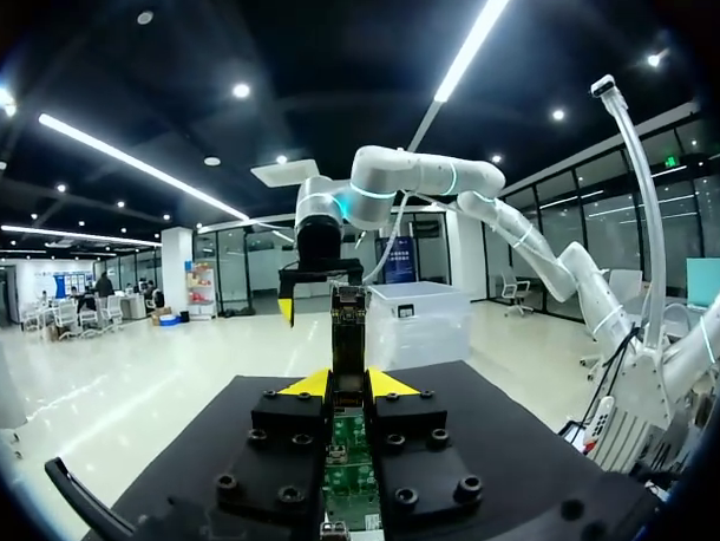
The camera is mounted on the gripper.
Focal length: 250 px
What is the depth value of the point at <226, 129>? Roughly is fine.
87 in.
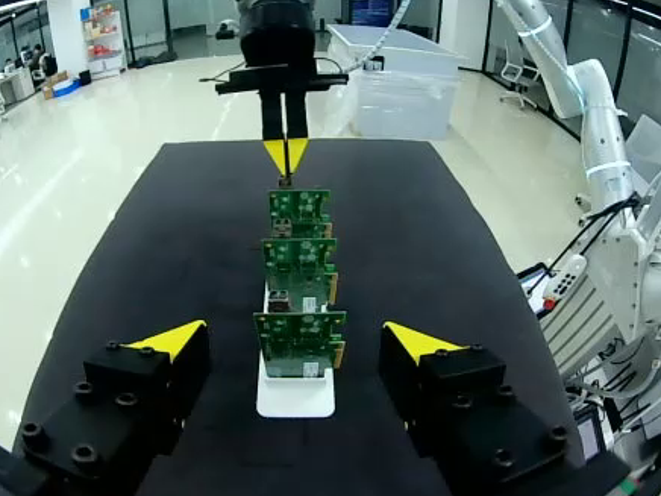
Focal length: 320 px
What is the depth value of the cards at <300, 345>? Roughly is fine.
10 in.
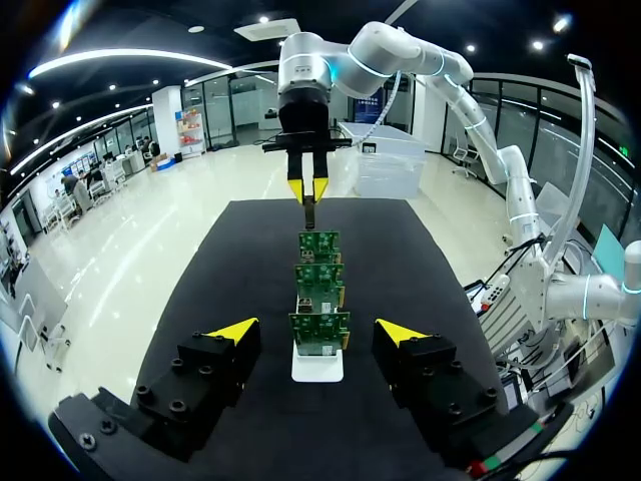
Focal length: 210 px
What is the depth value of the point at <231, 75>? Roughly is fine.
152 in.
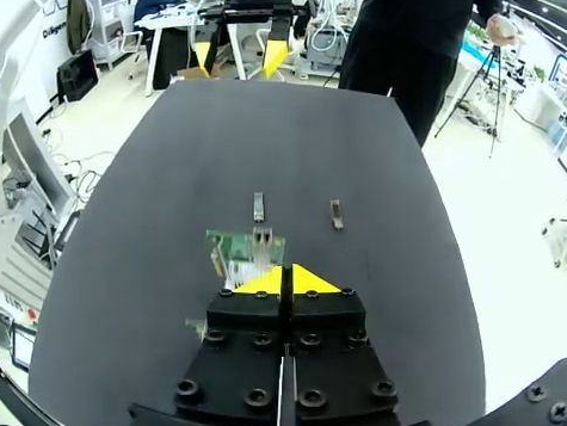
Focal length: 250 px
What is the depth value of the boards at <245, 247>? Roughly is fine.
8 in.
